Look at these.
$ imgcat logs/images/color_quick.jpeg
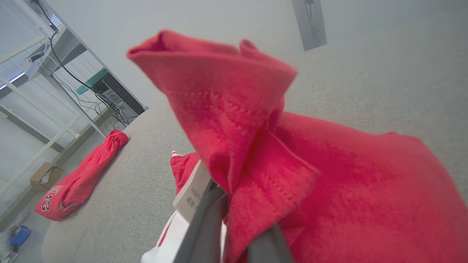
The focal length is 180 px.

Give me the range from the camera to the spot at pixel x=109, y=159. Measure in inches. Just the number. 15.4
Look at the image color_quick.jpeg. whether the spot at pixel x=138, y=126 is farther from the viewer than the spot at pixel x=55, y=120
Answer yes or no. no
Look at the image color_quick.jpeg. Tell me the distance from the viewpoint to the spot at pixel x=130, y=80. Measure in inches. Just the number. 36.8
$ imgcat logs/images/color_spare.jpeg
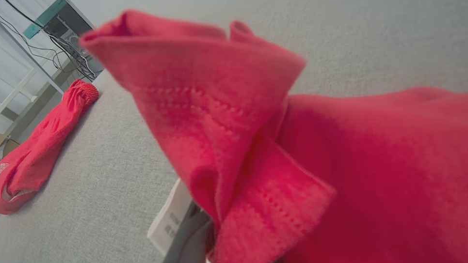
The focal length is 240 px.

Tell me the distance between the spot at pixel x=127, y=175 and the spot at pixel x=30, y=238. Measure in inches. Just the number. 6.4
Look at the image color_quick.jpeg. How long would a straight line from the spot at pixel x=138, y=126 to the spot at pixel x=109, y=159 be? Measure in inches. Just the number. 4.3
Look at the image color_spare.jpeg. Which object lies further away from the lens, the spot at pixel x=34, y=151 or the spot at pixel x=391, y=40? spot at pixel x=34, y=151
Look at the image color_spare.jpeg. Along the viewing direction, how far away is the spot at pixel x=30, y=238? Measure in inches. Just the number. 9.8
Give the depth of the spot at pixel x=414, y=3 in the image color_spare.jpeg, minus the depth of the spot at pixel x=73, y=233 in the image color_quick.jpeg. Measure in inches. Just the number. -5.3
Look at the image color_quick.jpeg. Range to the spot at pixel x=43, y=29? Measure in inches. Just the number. 31.3
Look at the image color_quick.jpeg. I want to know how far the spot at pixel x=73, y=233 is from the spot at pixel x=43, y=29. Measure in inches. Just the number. 40.3
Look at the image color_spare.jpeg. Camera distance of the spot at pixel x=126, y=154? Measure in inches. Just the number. 9.0
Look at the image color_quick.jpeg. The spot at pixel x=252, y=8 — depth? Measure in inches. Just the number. 21.5
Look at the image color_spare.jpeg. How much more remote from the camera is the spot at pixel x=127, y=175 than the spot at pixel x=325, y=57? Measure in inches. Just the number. 1.1
